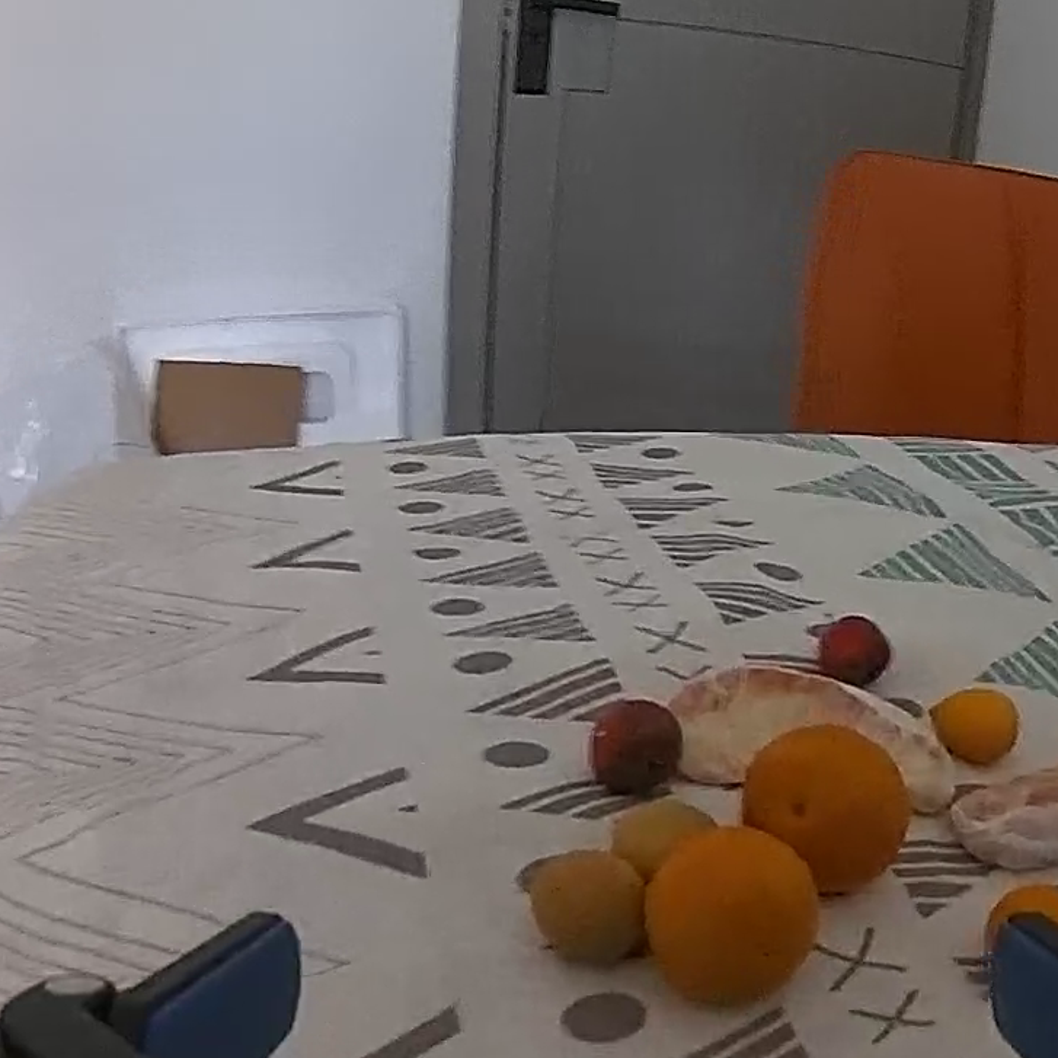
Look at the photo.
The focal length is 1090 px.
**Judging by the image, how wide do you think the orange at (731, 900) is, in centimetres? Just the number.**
3.8

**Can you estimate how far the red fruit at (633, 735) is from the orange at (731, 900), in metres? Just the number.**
0.074

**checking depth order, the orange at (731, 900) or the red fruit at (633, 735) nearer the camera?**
orange

